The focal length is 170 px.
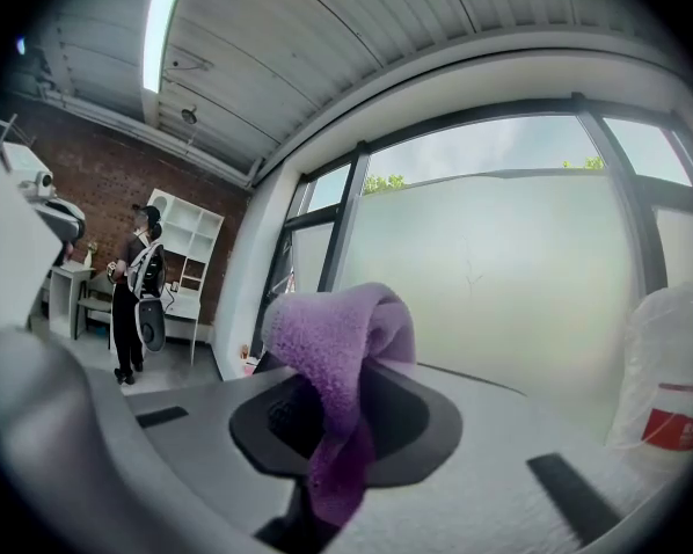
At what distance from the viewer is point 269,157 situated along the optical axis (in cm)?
211.1

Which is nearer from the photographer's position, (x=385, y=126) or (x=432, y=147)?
(x=432, y=147)

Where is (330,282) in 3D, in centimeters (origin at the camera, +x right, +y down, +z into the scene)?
(-10.8, 3.6, 119.3)

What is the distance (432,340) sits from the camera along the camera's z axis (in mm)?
758

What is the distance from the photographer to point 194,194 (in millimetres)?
1951

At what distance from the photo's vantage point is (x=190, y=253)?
1877mm

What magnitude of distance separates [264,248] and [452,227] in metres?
1.75

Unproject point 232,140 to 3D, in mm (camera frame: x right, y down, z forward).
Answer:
(-1619, -1912, 1809)

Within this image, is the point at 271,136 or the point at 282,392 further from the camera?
the point at 271,136

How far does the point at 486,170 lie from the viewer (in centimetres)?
72.5

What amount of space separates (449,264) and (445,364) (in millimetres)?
472

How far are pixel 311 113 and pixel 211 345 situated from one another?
328.5 centimetres

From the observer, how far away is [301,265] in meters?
1.73

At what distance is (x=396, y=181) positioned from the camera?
3.743 ft

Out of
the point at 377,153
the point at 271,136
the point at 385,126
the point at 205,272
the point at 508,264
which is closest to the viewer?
the point at 508,264

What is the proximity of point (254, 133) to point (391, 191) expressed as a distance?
2.04 m

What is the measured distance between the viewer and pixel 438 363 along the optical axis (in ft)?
2.33

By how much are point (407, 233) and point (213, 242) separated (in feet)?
8.07

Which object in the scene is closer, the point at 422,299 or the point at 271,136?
the point at 422,299

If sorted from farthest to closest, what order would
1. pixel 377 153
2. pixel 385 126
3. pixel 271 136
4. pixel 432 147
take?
pixel 271 136, pixel 377 153, pixel 385 126, pixel 432 147

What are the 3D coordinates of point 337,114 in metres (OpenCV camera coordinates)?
(-0.078, -1.426, 1.186)

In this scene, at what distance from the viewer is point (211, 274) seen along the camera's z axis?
2.29 metres

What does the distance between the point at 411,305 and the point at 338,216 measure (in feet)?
2.70
